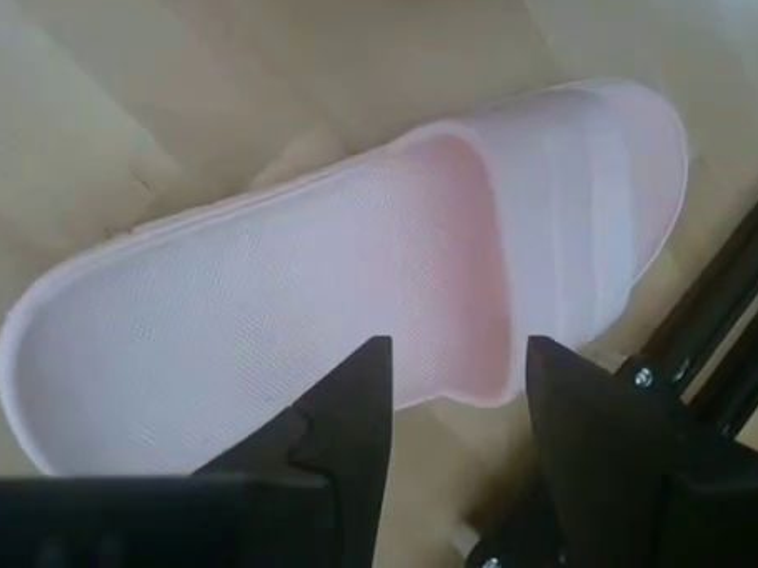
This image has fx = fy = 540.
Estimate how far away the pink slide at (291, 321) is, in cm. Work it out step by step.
Actual size ≈ 26.2 cm
Edges: (7, 416), (683, 191)
Apparent size = √((683 - 7)² + (416 - 191)²) = 712 px
Distance = focal length × actual size / apparent size = 540 × 26.2 / 712 = 19.9 cm
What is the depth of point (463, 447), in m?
0.242
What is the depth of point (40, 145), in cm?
16.0
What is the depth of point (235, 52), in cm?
17.9
